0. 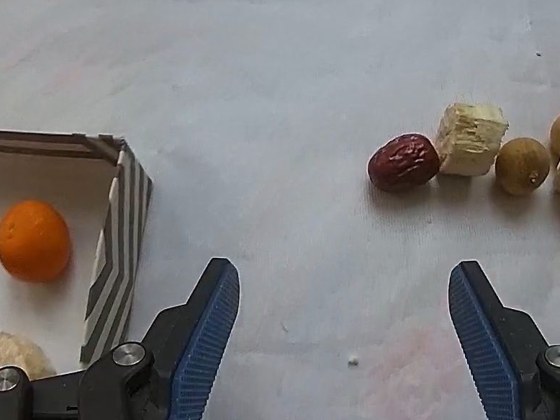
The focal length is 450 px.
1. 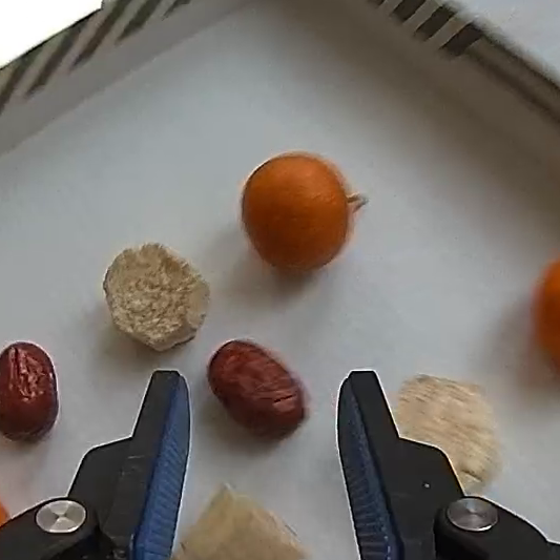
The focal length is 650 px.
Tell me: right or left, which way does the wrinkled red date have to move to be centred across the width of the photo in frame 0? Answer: Left
